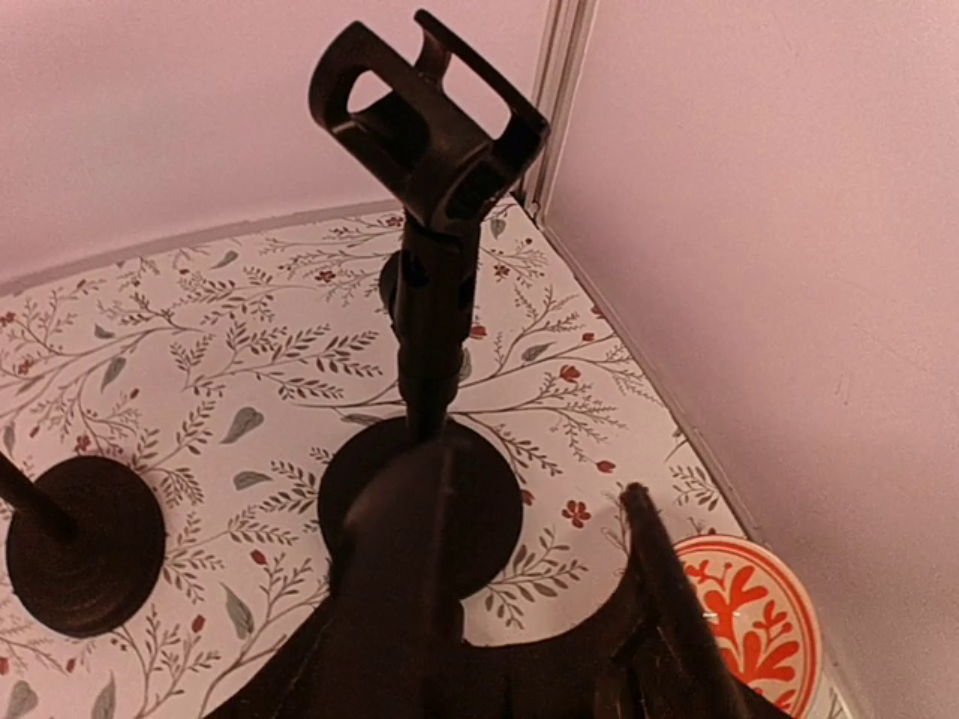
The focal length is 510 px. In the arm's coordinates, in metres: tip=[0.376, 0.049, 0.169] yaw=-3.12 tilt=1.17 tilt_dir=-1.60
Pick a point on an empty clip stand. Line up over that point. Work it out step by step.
Empty clip stand: pixel (427, 164)
Where the gripper would land: (444, 684)
Error right in the picture ≈ -0.018 m
Error up in the picture ≈ 0.072 m
Picture right, in the arm's axes = (cos(yaw), sin(yaw)) = (cos(-3.12), sin(-3.12)) = (-1.000, -0.022)
Picture up, in the arm's axes = (-sin(yaw), cos(yaw)) = (0.022, -1.000)
Move = error right × picture right + error up × picture up = -0.018 × (-1.000, -0.022) + 0.072 × (0.022, -1.000) = (0.020, -0.072) m
Target = tip + move = (0.376, 0.049) + (0.020, -0.072) = (0.396, -0.023) m
Distance to move = √(0.020² + (-0.072)²) = 0.075 m
Already lined up (within 0.02 m)? 0.075 ≥ 0.02, so no
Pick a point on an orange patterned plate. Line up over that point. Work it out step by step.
Orange patterned plate: pixel (757, 631)
Where the gripper would land: (444, 684)
Error right in the picture ≈ 0.163 m
Error up in the picture ≈ 0.011 m
Picture right, in the arm's axes = (cos(yaw), sin(yaw)) = (cos(-3.12), sin(-3.12)) = (-1.000, -0.022)
Picture up, in the arm's axes = (-sin(yaw), cos(yaw)) = (0.022, -1.000)
Move = error right × picture right + error up × picture up = 0.163 × (-1.000, -0.022) + 0.011 × (0.022, -1.000) = (-0.163, -0.015) m
Target = tip + move = (0.376, 0.049) + (-0.163, -0.015) = (0.213, 0.034) m
Distance to move = √((-0.163)² + (-0.015)²) = 0.164 m
Already lined up (within 0.02 m)? 0.164 ≥ 0.02, so no
